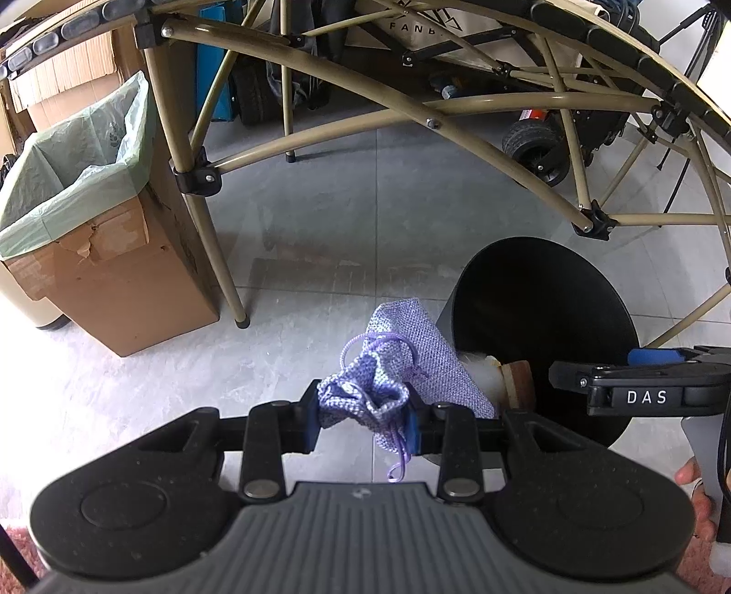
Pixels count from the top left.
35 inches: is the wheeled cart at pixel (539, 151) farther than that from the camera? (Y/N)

N.

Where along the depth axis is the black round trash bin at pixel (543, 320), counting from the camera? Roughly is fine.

15 inches.

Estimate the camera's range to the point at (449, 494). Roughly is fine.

2 inches.

